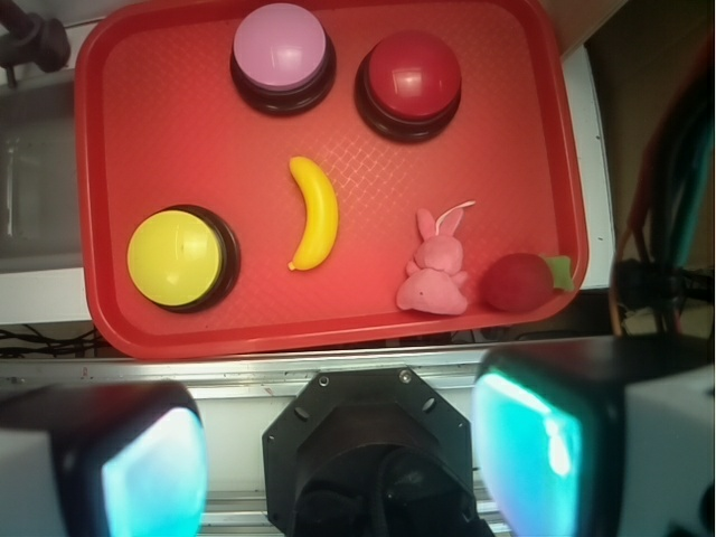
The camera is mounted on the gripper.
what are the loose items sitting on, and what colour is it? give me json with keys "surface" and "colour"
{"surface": "tray", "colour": "red"}
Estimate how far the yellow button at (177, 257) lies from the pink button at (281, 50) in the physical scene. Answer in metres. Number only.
0.171
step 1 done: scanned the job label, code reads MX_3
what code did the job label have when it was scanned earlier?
MX_3
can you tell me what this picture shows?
a red tray holding three round push buttons, a toy banana, a pink plush bunny and a dark red toy with a green end, with parts of a gripper in the foreground.
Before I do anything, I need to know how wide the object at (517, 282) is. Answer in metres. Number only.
0.055
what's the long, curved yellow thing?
a toy banana
